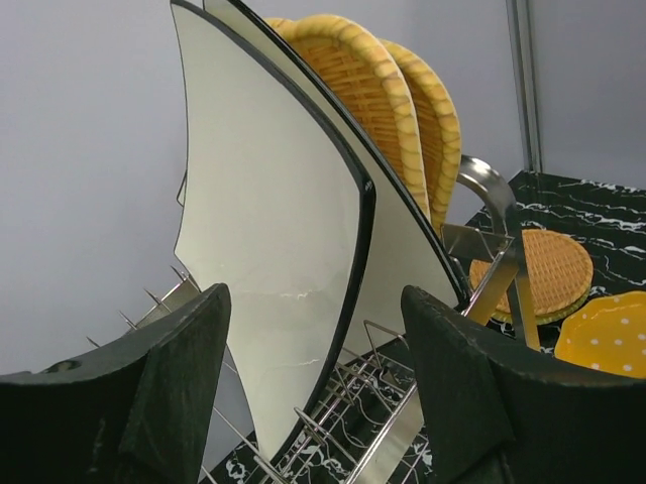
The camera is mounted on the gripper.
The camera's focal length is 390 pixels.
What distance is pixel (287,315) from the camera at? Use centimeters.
21.8cm
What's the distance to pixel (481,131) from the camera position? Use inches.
29.9in
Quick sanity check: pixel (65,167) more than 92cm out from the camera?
No
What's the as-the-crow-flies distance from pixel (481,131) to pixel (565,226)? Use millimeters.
235mm
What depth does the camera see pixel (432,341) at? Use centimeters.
11.0cm
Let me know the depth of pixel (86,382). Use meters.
0.057m
